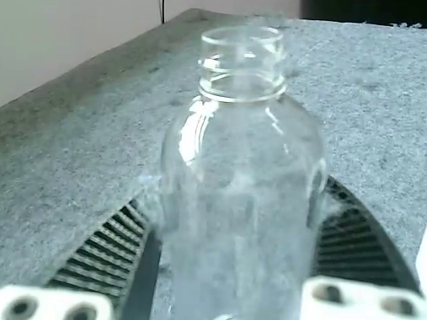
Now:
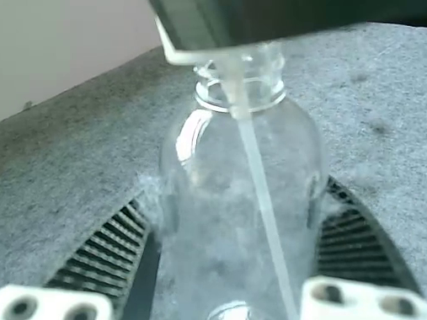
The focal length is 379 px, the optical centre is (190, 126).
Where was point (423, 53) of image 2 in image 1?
[349, 47]
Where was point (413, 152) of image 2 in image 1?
[342, 140]
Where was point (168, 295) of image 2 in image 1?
hidden
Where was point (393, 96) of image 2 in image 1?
[324, 89]
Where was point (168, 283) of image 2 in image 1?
hidden
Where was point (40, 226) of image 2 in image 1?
out of view
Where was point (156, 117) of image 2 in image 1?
[97, 125]
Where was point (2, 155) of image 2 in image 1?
out of view
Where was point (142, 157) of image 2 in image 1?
[85, 167]
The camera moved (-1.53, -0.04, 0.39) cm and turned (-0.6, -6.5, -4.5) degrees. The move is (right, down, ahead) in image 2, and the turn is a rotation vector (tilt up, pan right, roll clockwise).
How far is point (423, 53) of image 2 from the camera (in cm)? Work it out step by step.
Match in image 1: (349, 47)
Lens distortion: small
Corrected for the turn = (349, 47) rotated by (0.6, 6.5, 4.5) degrees = (409, 53)
Shift in x = 409 - 423 = -14 px
Pixels from centre = 409 - 190 = 219 px
Depth = (focal length * move right - pixels from centre * move ahead) / shift = (379 * (-1.53) - 219 * 0.39) / (-14) = (-579.87 - 85.41) / (-14) = -665.28 / (-14) = 47.5 cm
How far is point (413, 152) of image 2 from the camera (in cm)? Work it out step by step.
Match in image 1: (342, 140)
Lens distortion: small
Corrected for the turn = (342, 140) rotated by (0.6, 6.5, 4.5) degrees = (393, 151)
Shift in x = 393 - 413 = -20 px
Pixels from centre = 393 - 190 = 203 px
Depth = (focal length * move right - pixels from centre * move ahead) / shift = (379 * (-1.53) - 203 * 0.39) / (-20) = (-579.87 - 79.17) / (-20) = -659.04 / (-20) = 33.0 cm
